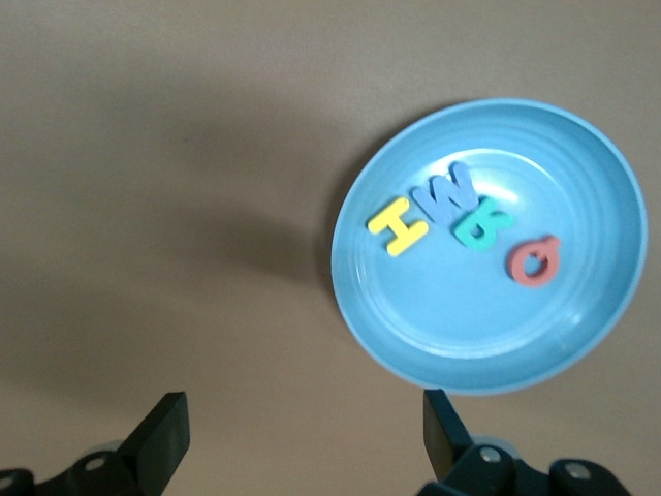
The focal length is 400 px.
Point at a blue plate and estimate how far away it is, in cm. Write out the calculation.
Position in the image: (435, 304)
Opposite edges: (489, 99), (489, 393)
Span in pixels = 393 - 99 = 294 px
Physical span ≈ 19.5 cm
Depth = focal length · physical span / span in pixels = 400 · 19.5 / 294 = 26.5 cm
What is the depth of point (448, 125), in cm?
23.9
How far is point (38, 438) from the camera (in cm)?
33.5
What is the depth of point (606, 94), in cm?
24.6
